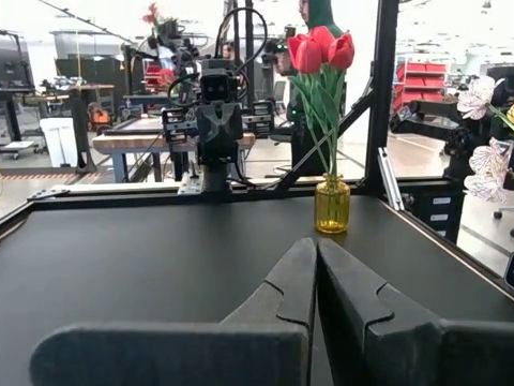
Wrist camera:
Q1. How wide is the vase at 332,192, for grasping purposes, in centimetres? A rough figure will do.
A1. 6 centimetres

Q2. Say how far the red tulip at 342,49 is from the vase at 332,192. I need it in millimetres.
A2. 237 millimetres

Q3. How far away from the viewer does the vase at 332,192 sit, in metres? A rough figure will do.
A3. 0.58 metres

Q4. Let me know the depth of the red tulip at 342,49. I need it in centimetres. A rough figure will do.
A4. 42 centimetres

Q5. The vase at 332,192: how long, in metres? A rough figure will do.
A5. 0.10 metres

